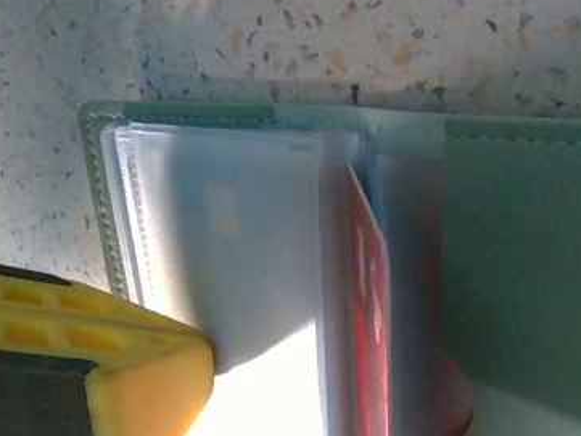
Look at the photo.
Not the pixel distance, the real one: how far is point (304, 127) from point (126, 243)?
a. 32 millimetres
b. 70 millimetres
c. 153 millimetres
b
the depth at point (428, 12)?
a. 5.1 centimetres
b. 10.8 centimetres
b
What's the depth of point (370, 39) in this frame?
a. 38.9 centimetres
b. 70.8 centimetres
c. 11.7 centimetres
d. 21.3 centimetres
c
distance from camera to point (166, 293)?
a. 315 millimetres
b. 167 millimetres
b
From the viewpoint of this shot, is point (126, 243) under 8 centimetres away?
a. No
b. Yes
a
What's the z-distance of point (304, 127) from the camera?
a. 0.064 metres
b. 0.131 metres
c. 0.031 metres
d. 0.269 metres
b
